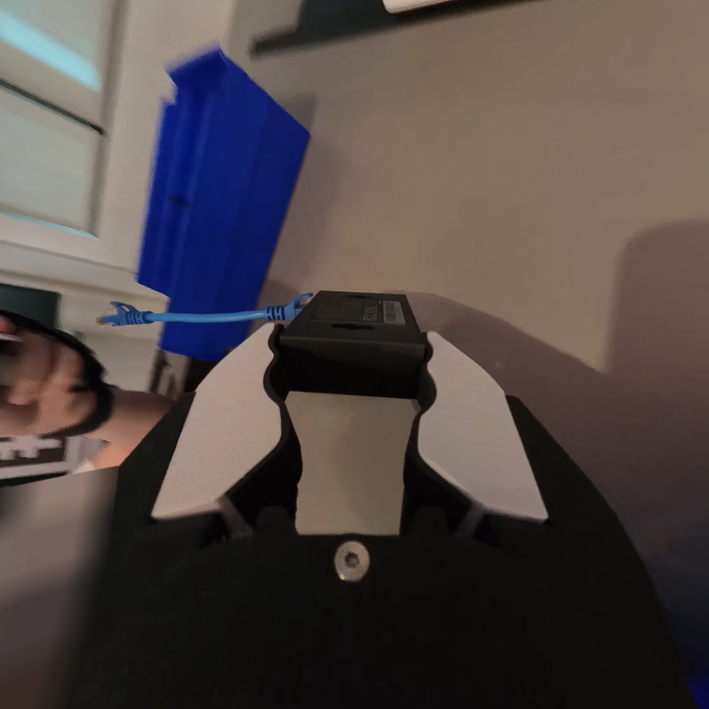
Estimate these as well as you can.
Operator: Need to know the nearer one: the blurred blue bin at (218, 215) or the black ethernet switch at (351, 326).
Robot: The black ethernet switch.
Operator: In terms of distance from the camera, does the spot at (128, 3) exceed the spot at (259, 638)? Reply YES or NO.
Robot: YES.
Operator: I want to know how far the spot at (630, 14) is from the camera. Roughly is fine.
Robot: Roughly 14 cm.
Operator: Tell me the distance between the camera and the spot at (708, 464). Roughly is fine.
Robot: Roughly 11 cm.
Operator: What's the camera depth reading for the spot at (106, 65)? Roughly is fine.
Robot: Roughly 187 cm.
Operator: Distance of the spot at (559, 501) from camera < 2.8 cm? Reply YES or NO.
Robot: NO.
